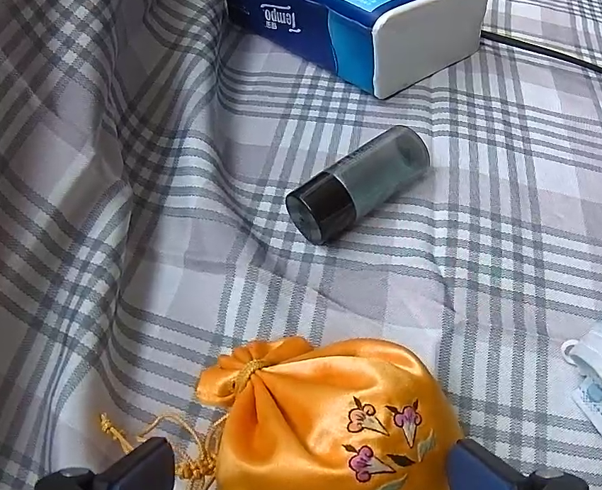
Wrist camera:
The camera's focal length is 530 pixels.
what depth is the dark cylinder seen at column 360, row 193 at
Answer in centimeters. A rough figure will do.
23 cm
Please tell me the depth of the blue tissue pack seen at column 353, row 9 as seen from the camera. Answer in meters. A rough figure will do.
0.27 m
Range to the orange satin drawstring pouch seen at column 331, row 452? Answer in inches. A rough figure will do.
5 in
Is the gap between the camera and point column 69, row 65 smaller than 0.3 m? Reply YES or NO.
YES
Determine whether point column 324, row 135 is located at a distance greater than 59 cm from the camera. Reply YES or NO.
NO
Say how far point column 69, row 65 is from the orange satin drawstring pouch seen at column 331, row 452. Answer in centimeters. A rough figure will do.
20 cm
